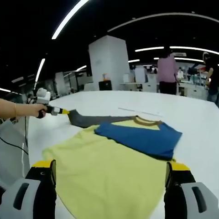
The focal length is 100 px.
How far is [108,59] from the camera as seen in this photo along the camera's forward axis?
2.83 meters

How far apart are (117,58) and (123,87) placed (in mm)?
1053

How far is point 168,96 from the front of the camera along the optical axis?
2.599 ft

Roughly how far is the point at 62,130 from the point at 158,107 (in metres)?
0.57

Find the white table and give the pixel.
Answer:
(199, 118)

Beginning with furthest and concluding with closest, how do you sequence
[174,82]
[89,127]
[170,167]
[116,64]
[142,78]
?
[116,64]
[142,78]
[174,82]
[89,127]
[170,167]

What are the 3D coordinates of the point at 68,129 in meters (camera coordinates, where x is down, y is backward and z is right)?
(0.095, -0.439, -0.203)

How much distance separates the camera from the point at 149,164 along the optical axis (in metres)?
0.19

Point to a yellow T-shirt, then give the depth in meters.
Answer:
(107,168), 0.206 meters

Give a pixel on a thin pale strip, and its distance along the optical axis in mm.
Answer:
[138, 111], 541 mm

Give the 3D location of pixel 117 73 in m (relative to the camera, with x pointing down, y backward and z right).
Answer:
(-1.216, -3.118, 0.269)

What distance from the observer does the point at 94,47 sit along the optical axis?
299.8 centimetres

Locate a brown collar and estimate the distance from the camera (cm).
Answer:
[148, 122], 39.3 cm

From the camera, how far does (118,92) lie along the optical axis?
3.962 ft

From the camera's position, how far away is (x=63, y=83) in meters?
4.93

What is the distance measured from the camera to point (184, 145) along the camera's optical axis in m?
0.22

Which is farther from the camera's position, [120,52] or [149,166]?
[120,52]

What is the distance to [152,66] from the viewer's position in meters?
4.42

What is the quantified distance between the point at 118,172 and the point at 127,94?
922 mm

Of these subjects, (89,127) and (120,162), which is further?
(89,127)

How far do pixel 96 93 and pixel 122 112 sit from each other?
940 millimetres
